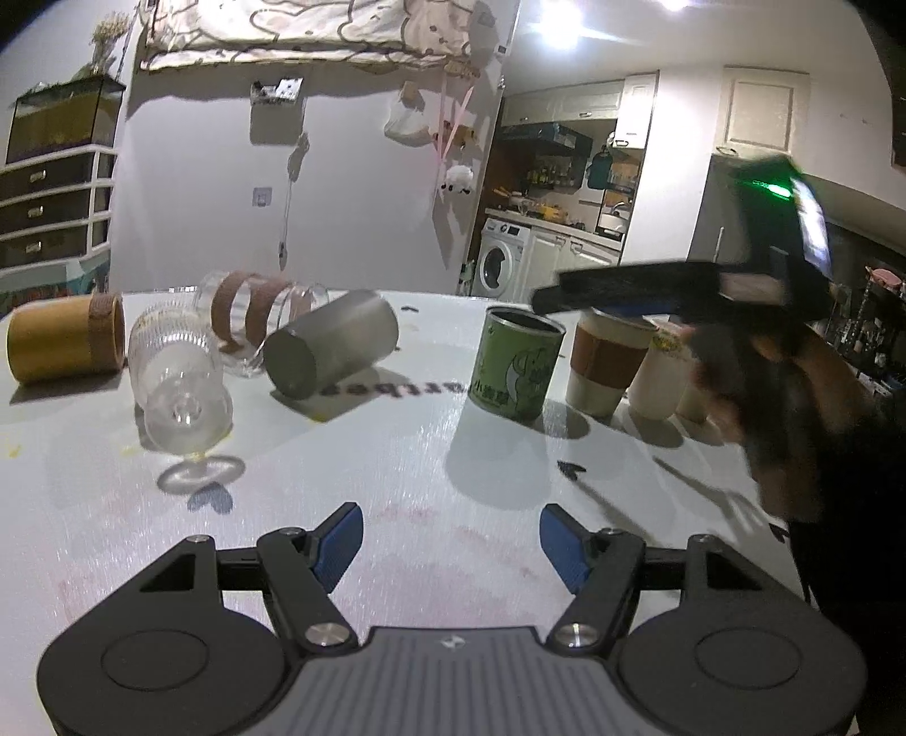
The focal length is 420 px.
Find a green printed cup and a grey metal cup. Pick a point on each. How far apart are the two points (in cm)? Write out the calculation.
Green printed cup: pixel (518, 371), depth ~ 35.0 cm
Grey metal cup: pixel (332, 351), depth ~ 32.0 cm
Difference in the image plane ~ 15.1 cm
Depth difference = 35.0 - 32.0 = 3.0 cm
Straight-line distance = sqrt(difference in the image plane**2 + depth difference**2) = sqrt(15.1**2 + 3.0**2) = 15.4 cm
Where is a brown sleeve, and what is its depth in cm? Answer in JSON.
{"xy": [609, 362], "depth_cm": 37.3}
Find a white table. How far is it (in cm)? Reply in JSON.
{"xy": [396, 482], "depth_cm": 26.4}
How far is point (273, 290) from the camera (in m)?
0.351
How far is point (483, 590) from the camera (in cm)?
19.9
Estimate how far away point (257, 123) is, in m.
0.862
